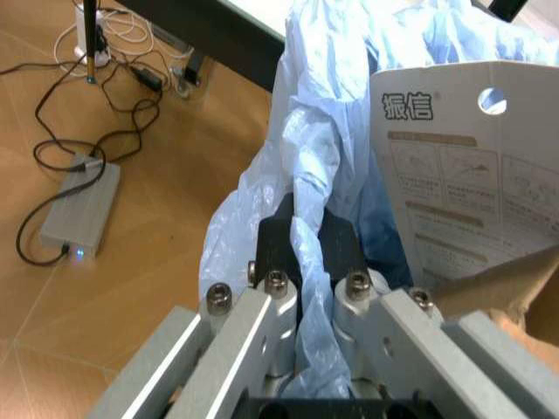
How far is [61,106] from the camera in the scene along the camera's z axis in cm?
100.9

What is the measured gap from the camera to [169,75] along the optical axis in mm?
1334

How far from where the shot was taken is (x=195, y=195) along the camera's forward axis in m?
1.07

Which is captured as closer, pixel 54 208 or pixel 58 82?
pixel 54 208

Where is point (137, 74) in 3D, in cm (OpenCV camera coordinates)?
(-61.6, -45.1, 123.2)

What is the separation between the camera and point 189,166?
1.13 m

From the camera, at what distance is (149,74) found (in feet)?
4.12

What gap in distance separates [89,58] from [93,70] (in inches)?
1.42

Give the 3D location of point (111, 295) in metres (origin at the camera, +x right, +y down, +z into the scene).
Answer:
(-0.467, 0.178, 0.786)

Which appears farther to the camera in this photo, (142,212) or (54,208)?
(142,212)

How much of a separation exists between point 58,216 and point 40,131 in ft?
1.01

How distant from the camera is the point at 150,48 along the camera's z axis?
54.07 inches

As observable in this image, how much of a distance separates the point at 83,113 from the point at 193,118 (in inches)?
16.40

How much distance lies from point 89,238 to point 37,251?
12.8 cm

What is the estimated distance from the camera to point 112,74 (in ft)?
3.88

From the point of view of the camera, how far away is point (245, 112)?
1455 millimetres

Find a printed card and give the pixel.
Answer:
(463,166)

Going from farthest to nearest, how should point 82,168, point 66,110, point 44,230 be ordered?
point 66,110, point 82,168, point 44,230
